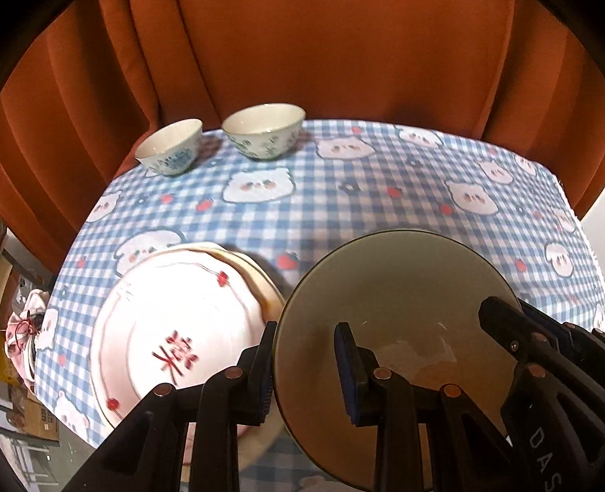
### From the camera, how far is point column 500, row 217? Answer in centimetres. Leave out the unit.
28.5

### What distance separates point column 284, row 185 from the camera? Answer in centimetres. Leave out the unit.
32.6

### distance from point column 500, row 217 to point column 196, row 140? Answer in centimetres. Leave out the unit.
50.5

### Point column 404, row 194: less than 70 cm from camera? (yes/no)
Yes.

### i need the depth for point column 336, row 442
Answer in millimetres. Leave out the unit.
81

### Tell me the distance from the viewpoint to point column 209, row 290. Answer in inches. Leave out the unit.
7.3

